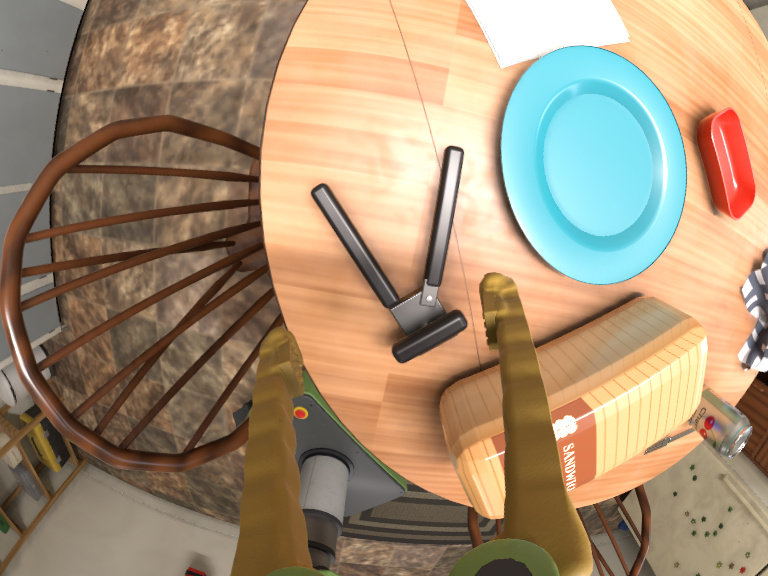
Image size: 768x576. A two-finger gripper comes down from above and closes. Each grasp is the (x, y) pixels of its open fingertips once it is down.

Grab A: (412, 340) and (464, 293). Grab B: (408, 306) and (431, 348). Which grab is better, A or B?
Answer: B

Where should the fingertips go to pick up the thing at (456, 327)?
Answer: [[390, 352], [459, 292]]

